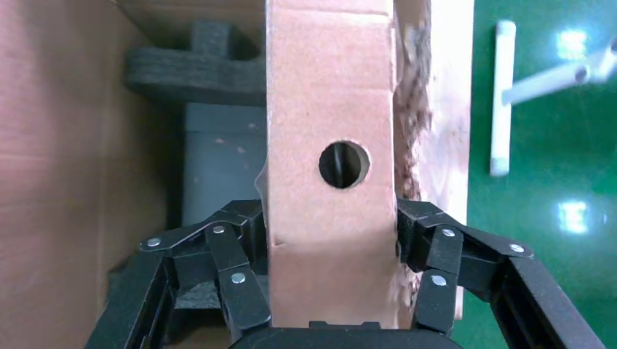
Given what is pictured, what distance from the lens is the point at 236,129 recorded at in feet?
1.371

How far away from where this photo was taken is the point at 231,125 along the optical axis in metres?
0.416

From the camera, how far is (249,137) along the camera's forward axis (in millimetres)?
421
